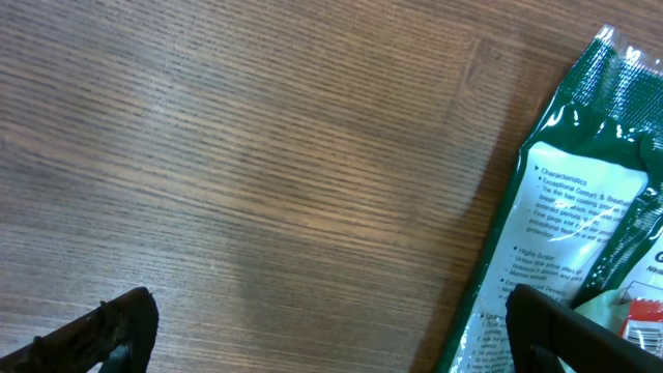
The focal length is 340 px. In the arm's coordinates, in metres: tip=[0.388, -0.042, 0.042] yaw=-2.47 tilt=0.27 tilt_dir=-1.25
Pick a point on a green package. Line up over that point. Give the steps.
Green package: pixel (583, 174)
Where the gripper would land: (318, 241)
Gap right in the image ≈ 0.110 m
Gap up in the image ≈ 0.031 m
Image right, in the arm's axes = (cos(yaw), sin(yaw)) = (cos(-2.47), sin(-2.47)) = (-0.783, -0.622)
Image up, in the arm's axes = (-sin(yaw), cos(yaw)) = (0.622, -0.783)
Move = gap right * image right + gap up * image up = 0.110 * (-0.783, -0.622) + 0.031 * (0.622, -0.783) = (-0.067, -0.093) m
Goal = tip + move = (0.388, -0.042) + (-0.067, -0.093) = (0.321, -0.135) m
Length of the move = sqrt((-0.067)^2 + (-0.093)^2) = 0.115 m
Lined up to begin with (within 0.02 m)? 0.115 >= 0.02, so no
